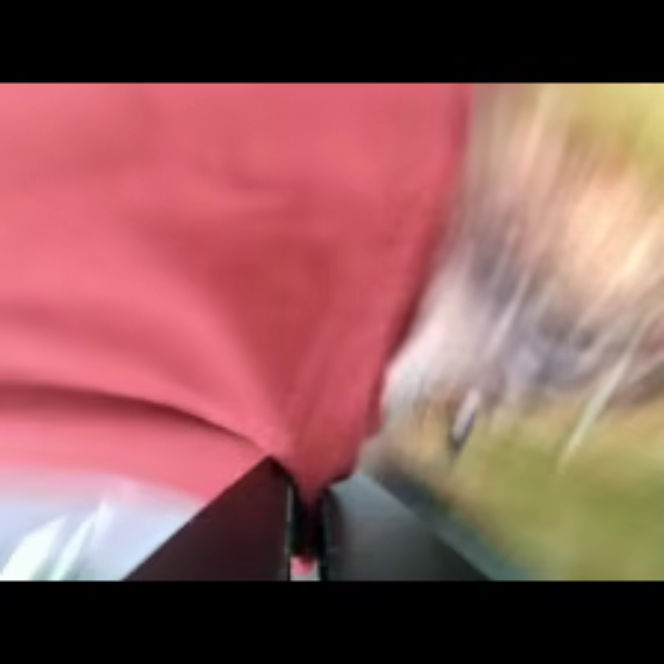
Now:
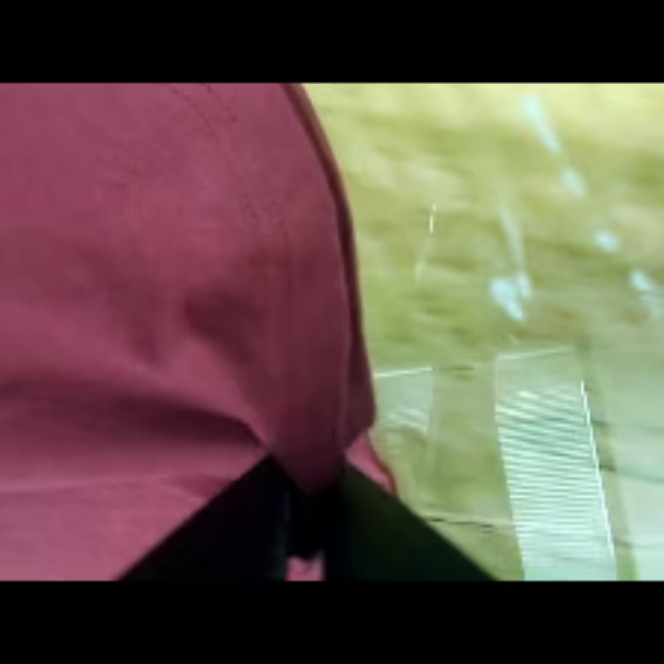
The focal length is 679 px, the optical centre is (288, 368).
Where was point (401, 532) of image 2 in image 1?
on the gripper
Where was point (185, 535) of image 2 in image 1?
on the gripper
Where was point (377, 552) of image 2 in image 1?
on the gripper
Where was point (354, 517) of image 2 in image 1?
on the gripper
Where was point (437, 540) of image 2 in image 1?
on the gripper
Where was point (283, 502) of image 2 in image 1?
on the gripper
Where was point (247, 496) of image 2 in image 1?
on the gripper
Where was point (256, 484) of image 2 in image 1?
on the gripper
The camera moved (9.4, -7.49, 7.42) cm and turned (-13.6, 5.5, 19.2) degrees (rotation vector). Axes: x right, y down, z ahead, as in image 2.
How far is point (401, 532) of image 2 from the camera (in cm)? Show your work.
In image 1: it moves with the camera, so can't triangulate
Depth by eye ≈ 11.4 cm
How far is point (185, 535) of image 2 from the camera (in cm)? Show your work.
In image 1: it moves with the camera, so can't triangulate
Depth by eye ≈ 11.2 cm
